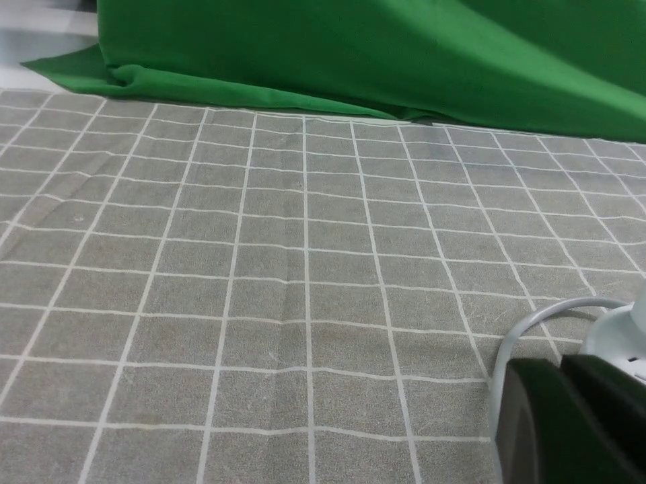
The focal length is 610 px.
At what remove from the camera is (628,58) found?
2.009 ft

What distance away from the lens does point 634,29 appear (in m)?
0.596

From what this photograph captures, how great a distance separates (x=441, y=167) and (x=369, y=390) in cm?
28.3

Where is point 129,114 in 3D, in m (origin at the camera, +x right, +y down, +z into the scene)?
(-0.192, -0.127, 0.609)

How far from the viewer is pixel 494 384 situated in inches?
13.24

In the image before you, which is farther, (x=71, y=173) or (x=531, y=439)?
(x=71, y=173)

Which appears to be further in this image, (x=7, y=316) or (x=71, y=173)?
(x=71, y=173)

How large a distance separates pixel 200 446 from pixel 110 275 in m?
0.152

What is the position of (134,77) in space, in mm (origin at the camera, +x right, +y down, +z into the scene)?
(-194, -169, 630)

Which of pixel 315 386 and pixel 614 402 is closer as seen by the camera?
pixel 614 402

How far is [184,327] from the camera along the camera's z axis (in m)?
0.361

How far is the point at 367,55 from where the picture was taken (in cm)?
59.8

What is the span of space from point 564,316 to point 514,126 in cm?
30.0

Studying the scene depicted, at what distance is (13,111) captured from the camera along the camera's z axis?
59.5 centimetres

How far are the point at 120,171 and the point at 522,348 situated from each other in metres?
0.348

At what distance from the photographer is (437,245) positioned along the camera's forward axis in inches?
17.68

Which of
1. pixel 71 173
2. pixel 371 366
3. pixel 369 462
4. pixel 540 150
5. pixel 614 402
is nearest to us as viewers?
pixel 614 402

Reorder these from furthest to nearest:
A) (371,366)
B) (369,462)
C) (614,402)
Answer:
1. (371,366)
2. (369,462)
3. (614,402)

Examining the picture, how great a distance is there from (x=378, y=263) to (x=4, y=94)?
452mm

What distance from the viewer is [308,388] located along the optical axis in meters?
0.327

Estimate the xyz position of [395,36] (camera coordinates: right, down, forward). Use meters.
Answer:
(0.069, -0.196, 0.583)

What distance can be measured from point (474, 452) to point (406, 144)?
35.3 centimetres

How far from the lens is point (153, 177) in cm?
50.7
